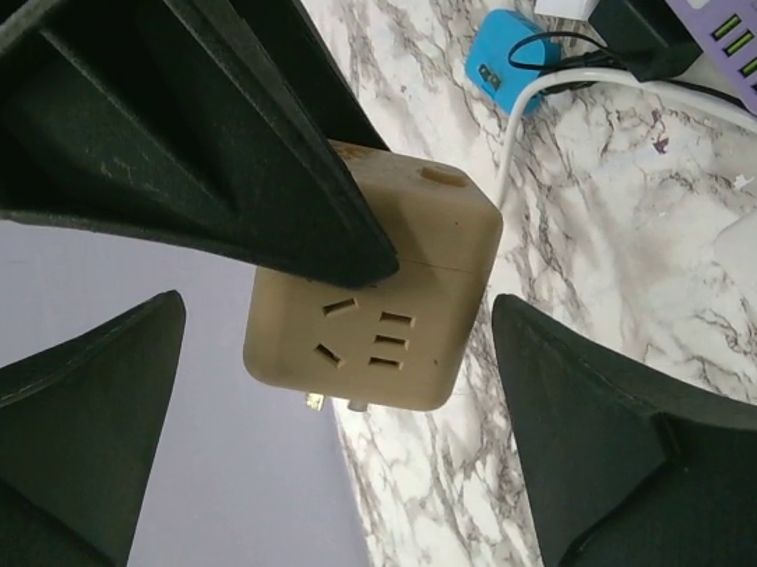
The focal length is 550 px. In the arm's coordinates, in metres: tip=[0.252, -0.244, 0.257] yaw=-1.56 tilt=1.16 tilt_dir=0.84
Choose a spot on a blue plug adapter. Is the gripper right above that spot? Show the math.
Blue plug adapter: at (502, 81)
Going straight down, the gripper lands at: (337, 307)
Offset right in the picture ~ -0.162 m (measured parallel to the ground, though from here the point appears right of the landing spot)
Offset up in the picture ~ 0.078 m
Picture right, in the arm's axes = (cos(yaw), sin(yaw)) = (cos(-1.56), sin(-1.56)) = (0.011, -1.000)
Picture up, in the arm's axes = (-sin(yaw), cos(yaw)) = (1.000, 0.011)
Move = offset right * picture right + offset up * picture up = -0.162 * (0.011, -1.000) + 0.078 * (1.000, 0.011) = (0.076, 0.163) m
Target = tip + move = (0.252, -0.244) + (0.076, 0.163) = (0.328, -0.081) m
Length of the move = sqrt(0.076**2 + 0.163**2) = 0.180 m
Lined up (within 0.02 m)? 0.180 >= 0.02, so no
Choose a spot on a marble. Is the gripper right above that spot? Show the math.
Marble: at (613, 221)
Going straight down, the gripper lands at: (337, 307)
Offset right in the picture ~ -0.083 m (measured parallel to the ground, though from here the point appears right of the landing spot)
Offset up in the picture ~ -0.010 m (measured parallel to the ground, though from here the point appears above the landing spot)
Picture right, in the arm's axes = (cos(yaw), sin(yaw)) = (cos(-1.56), sin(-1.56)) = (0.011, -1.000)
Picture up, in the arm's axes = (-sin(yaw), cos(yaw)) = (1.000, 0.011)
Move = offset right * picture right + offset up * picture up = -0.083 * (0.011, -1.000) + (-0.010) * (1.000, 0.011) = (-0.011, 0.083) m
Target = tip + move = (0.252, -0.244) + (-0.011, 0.083) = (0.241, -0.161) m
Length of the move = sqrt((-0.011)**2 + 0.083**2) = 0.084 m
Lined up (within 0.02 m)? 0.084 >= 0.02, so no
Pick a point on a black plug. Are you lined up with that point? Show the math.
Black plug: at (631, 18)
Going straight down, the gripper lands at: (337, 307)
Offset right in the picture ~ -0.056 m (measured parallel to the ground, though from here the point appears right of the landing spot)
Offset up in the picture ~ 0.101 m
Picture right, in the arm's axes = (cos(yaw), sin(yaw)) = (cos(-1.56), sin(-1.56)) = (0.011, -1.000)
Picture up, in the arm's axes = (-sin(yaw), cos(yaw)) = (1.000, 0.011)
Move = offset right * picture right + offset up * picture up = -0.056 * (0.011, -1.000) + 0.101 * (1.000, 0.011) = (0.100, 0.057) m
Target = tip + move = (0.252, -0.244) + (0.100, 0.057) = (0.352, -0.187) m
Length of the move = sqrt(0.100**2 + 0.057**2) = 0.115 m
Lined up (within 0.02 m)? 0.115 >= 0.02, so no
